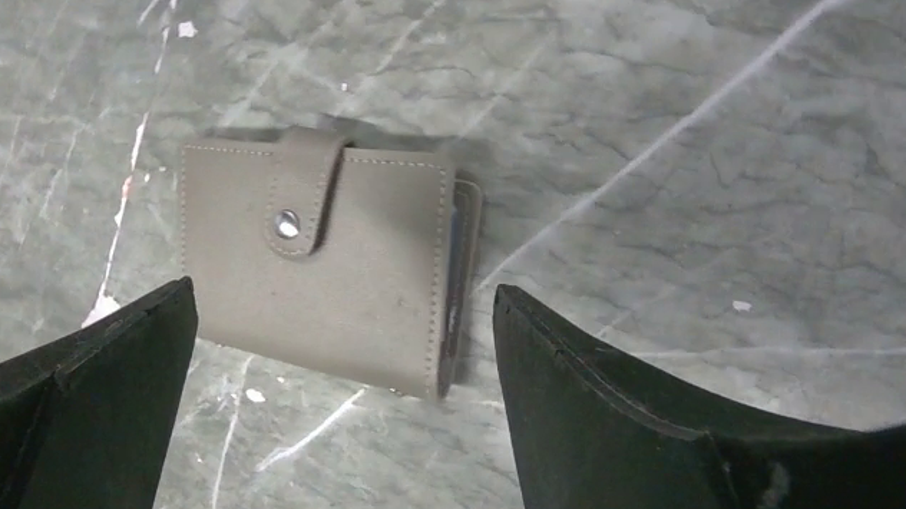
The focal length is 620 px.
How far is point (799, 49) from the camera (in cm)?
15.5
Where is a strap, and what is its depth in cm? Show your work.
Location: (310, 148)
Opposite edges: (280, 254), (315, 130)
Apparent size = √((315 - 280)² + (254 - 130)²) = 129 px
True size ≈ 4.3 cm
Distance = focal length · true size / apparent size = 620 · 4.3 / 129 = 20.7 cm
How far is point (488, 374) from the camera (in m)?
0.205
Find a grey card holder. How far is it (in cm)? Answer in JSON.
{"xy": [330, 227], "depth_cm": 20.2}
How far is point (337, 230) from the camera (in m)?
0.202
